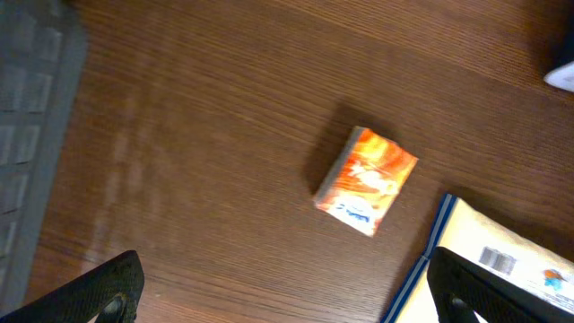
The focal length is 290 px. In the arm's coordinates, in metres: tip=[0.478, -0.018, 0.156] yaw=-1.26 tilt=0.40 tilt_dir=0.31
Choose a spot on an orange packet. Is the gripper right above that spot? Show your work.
Orange packet: at (369, 171)
Spot straight below the gripper: (285, 190)
Gap right in the image ≈ 0.065 m
Gap up in the image ≈ 0.020 m
Image right, in the arm's axes = (cos(yaw), sin(yaw)) = (cos(-1.26), sin(-1.26)) = (0.306, -0.952)
Image up, in the arm's axes = (-sin(yaw), cos(yaw)) = (0.952, 0.306)
Move = gap right * image right + gap up * image up = 0.065 * (0.306, -0.952) + 0.020 * (0.952, 0.306) = (0.039, -0.056) m
Goal = tip + move = (0.478, -0.018) + (0.039, -0.056) = (0.517, -0.074) m
Length of the move = sqrt(0.039^2 + (-0.056)^2) = 0.068 m
Lined up (within 0.02 m)? 0.068 >= 0.02, so no
